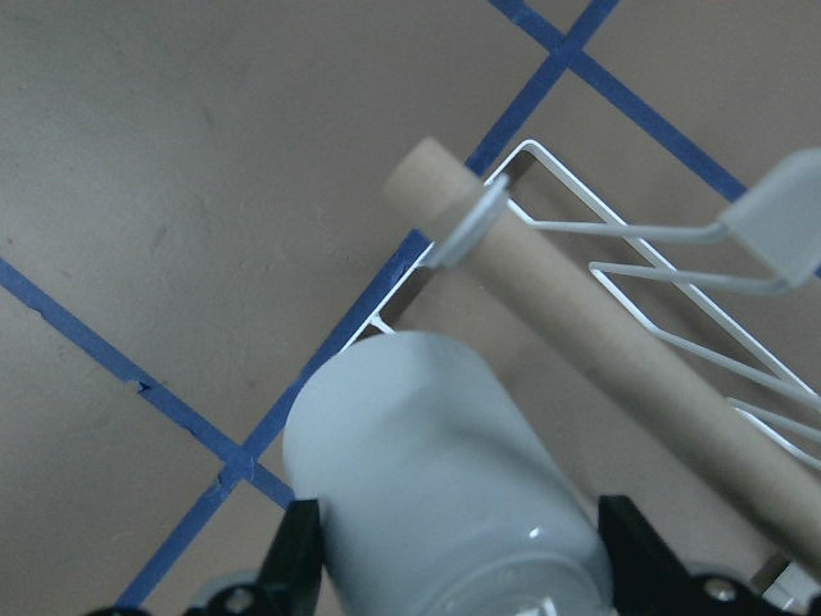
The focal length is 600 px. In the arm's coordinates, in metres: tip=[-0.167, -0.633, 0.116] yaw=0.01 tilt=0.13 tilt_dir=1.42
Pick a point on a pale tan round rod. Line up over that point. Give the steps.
Pale tan round rod: pixel (604, 333)
Where the gripper would land: (457, 522)
Gap right in the picture ≈ 0.020 m
Gap up in the picture ≈ 0.052 m
Picture right, in the arm's axes = (cos(yaw), sin(yaw)) = (cos(0.01), sin(0.01)) = (1.000, 0.010)
Picture up, in the arm's axes = (-sin(yaw), cos(yaw)) = (-0.010, 1.000)
Move = gap right · picture right + gap up · picture up = 0.020 · (1.000, 0.010) + 0.052 · (-0.010, 1.000) = (0.019, 0.052) m
New position = tip + move = (-0.167, -0.633) + (0.019, 0.052) = (-0.148, -0.581) m
Distance to move = √(0.019² + 0.052²) = 0.055 m
Lined up already (within 0.02 m)? 0.055 ≥ 0.02, so no
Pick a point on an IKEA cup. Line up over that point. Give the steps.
IKEA cup: pixel (436, 475)
Where the gripper would land: (457, 522)
Gap right in the picture ≈ -0.007 m
Gap up in the picture ≈ 0.019 m
Picture right, in the arm's axes = (cos(yaw), sin(yaw)) = (cos(0.01), sin(0.01)) = (1.000, 0.010)
Picture up, in the arm's axes = (-sin(yaw), cos(yaw)) = (-0.010, 1.000)
Move = gap right · picture right + gap up · picture up = -0.007 · (1.000, 0.010) + 0.019 · (-0.010, 1.000) = (-0.007, 0.019) m
New position = tip + move = (-0.167, -0.633) + (-0.007, 0.019) = (-0.174, -0.614) m
Distance to move = √((-0.007)² + 0.019²) = 0.02025 m
Lined up already (within 0.02 m)? 0.02025 ≥ 0.02, so no
